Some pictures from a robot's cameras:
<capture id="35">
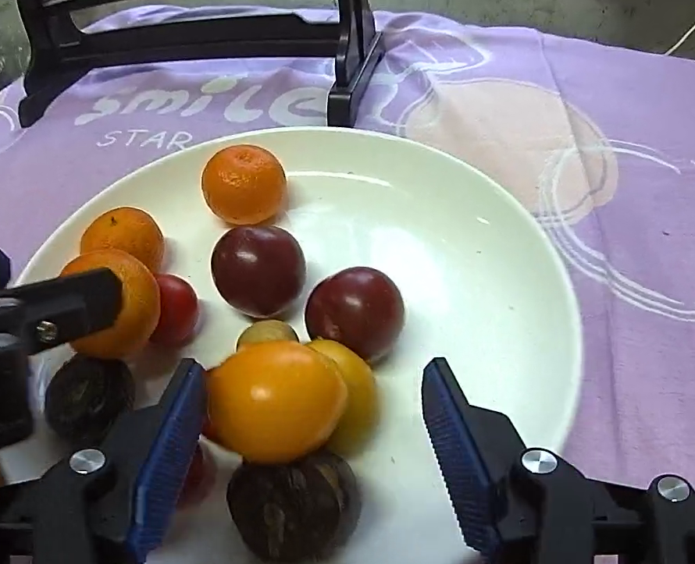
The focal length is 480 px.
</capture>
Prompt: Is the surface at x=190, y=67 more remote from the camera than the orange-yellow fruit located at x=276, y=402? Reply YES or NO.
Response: YES

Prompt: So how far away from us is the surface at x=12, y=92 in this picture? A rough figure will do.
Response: Estimated at 43 centimetres.

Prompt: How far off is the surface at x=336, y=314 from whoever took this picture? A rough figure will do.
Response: Close to 18 centimetres.

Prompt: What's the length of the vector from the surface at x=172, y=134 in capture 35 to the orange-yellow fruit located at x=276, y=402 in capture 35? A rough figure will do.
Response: Estimated: 27 centimetres.

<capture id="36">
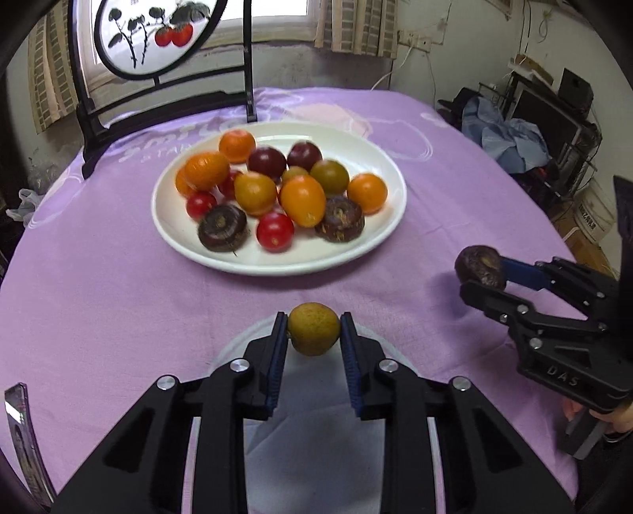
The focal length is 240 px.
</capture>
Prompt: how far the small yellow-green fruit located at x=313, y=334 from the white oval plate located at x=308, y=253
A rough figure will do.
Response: Around 10 centimetres, point to point.

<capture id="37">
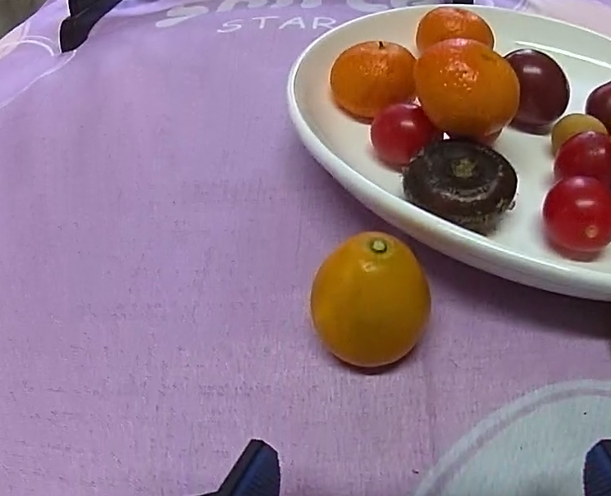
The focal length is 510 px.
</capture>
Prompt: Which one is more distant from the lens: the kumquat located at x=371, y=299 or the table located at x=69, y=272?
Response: The table, it's more distant.

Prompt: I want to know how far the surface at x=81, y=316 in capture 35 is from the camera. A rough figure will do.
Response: The camera is 11 centimetres from the surface at x=81, y=316 in capture 35.

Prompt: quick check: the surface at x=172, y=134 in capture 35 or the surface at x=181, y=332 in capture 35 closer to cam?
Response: The surface at x=181, y=332 in capture 35 is nearer.

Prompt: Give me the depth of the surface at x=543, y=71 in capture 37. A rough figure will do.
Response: 22 centimetres or so.

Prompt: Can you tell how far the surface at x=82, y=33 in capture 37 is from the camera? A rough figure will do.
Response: Close to 41 centimetres.

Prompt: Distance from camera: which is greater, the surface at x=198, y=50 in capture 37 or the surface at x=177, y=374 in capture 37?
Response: The surface at x=198, y=50 in capture 37, it's more distant.

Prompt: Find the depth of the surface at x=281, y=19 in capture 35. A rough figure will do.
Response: Depth: 36 centimetres.

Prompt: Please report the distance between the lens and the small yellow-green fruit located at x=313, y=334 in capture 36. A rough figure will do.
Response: I'd say 11 centimetres.

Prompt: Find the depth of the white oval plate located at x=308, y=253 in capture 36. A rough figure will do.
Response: 20 centimetres, roughly.

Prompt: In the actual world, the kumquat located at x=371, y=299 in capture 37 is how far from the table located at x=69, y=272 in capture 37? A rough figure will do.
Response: About 13 centimetres apart.

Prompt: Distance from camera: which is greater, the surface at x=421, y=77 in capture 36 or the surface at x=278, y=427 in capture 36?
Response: The surface at x=421, y=77 in capture 36 sits farther back.

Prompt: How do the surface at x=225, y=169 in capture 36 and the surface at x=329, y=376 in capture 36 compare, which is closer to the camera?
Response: The surface at x=329, y=376 in capture 36 is nearer the lens.

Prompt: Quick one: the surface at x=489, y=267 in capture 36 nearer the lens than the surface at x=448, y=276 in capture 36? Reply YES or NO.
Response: YES

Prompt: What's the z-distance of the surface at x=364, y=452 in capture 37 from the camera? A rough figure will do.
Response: Around 14 centimetres.

